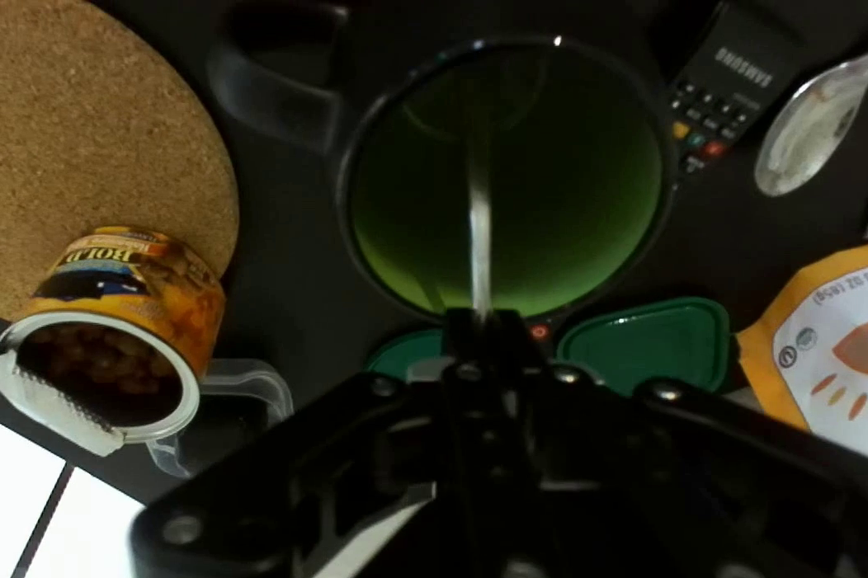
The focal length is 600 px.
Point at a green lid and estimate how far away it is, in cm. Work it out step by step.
Position in the image: (662, 339)
Endpoints: (557, 352), (729, 342)
Apparent size = sqrt((729 - 557)^2 + (352 - 342)^2) = 172 px
Physical size: about 9.4 cm
Distance = focal length * physical size / apparent size = 600 * 9.4 / 172 = 32.8 cm
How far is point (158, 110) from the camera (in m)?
0.250
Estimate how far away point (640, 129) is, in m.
0.159
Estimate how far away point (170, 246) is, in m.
0.285
